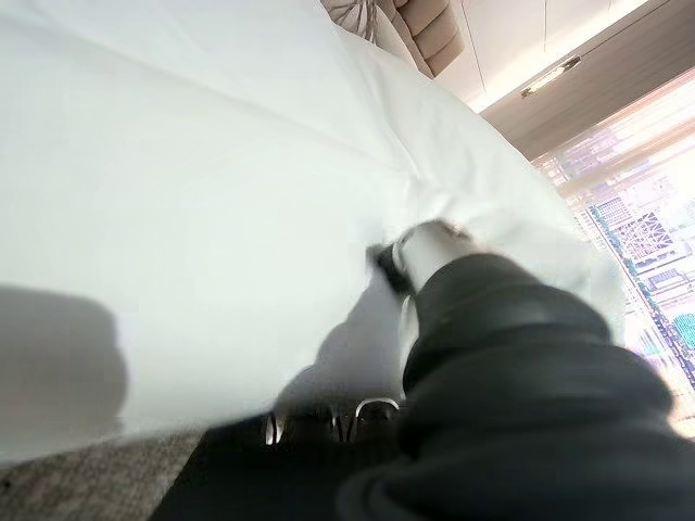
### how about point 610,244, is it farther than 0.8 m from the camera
Yep

